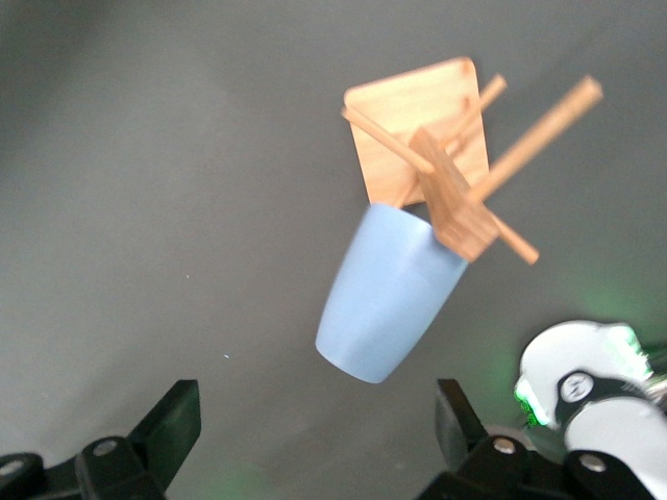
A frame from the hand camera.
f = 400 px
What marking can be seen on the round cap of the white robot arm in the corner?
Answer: The dark cap has a light round logo on it.
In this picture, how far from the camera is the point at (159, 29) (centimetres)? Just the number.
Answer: 51.4
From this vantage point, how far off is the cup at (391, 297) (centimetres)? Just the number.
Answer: 24.2
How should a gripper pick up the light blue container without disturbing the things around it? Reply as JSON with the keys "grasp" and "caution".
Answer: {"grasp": "Close the jaws gently around the sides of its body, away from the open end", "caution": "Move slowly, since the wooden utensils at its open end could shift or fall out"}
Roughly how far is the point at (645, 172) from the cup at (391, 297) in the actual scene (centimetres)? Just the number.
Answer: 46.9
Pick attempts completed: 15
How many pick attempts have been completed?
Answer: 15 pick attempts have been completed.
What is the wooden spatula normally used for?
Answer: It is normally used for stirring, turning or scraping food while cooking.
